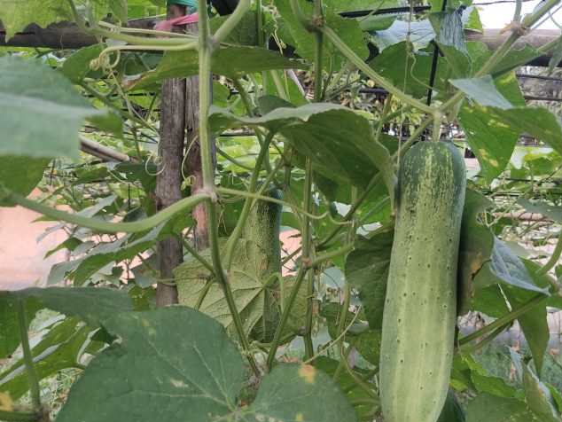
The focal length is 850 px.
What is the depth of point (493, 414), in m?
0.767
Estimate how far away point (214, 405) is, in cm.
64.5
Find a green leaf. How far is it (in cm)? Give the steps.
Location: (326, 140)
Endpoints: (214, 108), (394, 165)
Size in pixels = sqrt((394 - 214)^2 + (165 - 108)^2) = 189 px
Actual size: about 15.2 cm
Distance from the camera = focal length * actual size / size in pixels = 850 * 15.2 / 189 = 68.4 cm
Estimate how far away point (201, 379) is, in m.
0.650
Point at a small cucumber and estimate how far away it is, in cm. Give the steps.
Location: (270, 246)
Endpoints: (269, 193), (269, 340)
Size in pixels = 340 - 193 = 147 px
Actual size: about 17.0 cm
Distance from the camera = focal length * actual size / size in pixels = 850 * 17.0 / 147 = 98.3 cm
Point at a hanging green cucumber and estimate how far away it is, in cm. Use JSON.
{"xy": [423, 288], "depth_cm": 69.1}
